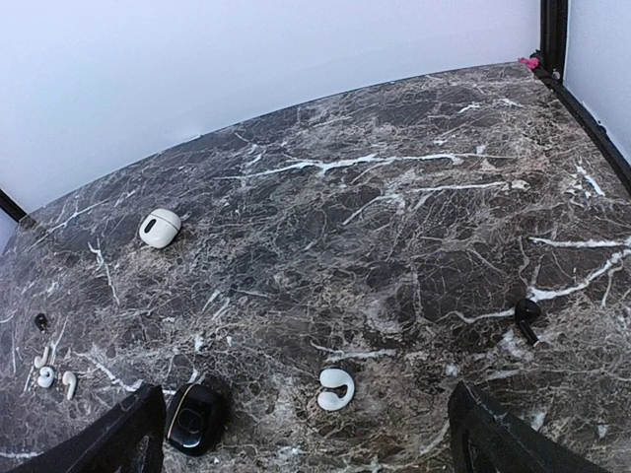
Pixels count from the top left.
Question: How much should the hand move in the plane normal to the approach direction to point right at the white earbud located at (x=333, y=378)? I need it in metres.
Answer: right by 0.017 metres and down by 0.083 metres

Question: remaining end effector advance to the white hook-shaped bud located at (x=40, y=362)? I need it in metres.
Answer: 0.150 metres

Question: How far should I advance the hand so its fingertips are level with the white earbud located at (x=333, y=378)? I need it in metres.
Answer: 0.083 metres

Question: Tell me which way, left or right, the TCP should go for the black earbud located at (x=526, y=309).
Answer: right

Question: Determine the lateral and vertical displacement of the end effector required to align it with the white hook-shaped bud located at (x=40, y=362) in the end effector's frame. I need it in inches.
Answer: left by 13.0 inches and down by 7.4 inches

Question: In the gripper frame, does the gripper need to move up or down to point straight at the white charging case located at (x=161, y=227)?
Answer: down

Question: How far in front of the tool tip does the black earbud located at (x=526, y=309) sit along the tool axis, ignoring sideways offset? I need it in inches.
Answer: 3.2 inches

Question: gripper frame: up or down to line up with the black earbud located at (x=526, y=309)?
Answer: down

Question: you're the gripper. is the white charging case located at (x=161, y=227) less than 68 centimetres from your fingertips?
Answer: yes

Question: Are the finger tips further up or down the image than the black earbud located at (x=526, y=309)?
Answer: down

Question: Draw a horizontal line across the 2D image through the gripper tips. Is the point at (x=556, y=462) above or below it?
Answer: below

